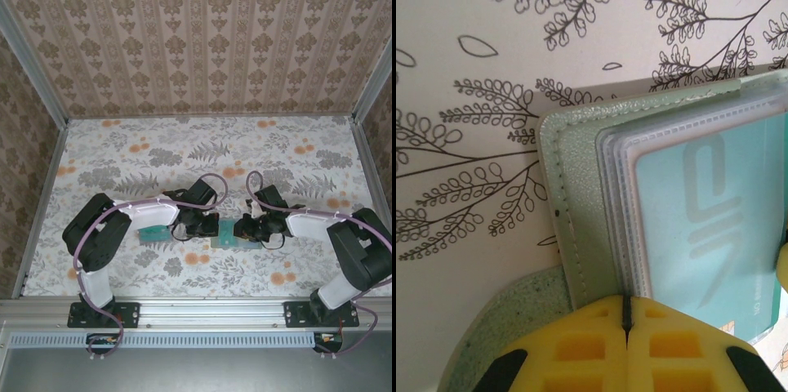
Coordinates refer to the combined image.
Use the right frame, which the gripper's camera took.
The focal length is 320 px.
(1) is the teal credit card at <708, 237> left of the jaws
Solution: Nope
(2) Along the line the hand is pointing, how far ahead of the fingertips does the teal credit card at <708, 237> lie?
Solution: 0.011 meters
